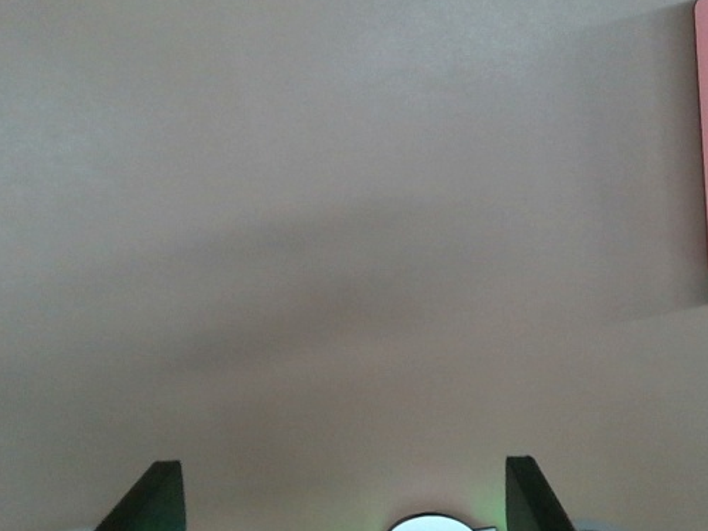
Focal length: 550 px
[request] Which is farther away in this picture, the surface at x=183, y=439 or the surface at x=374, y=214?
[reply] I'd go with the surface at x=183, y=439.
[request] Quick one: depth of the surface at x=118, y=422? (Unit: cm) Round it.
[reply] Roughly 72 cm.
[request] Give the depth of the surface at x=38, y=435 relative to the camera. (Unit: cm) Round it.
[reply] Estimated at 74 cm.
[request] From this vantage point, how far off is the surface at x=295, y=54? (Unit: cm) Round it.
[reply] I'd estimate 58 cm.
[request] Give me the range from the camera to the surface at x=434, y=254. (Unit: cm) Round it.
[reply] Maybe 63 cm.
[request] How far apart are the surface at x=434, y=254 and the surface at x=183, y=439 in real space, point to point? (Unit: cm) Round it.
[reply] ~41 cm
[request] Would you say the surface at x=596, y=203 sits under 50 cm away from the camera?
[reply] no
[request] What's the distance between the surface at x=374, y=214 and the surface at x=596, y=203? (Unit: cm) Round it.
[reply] It comes to 25 cm.
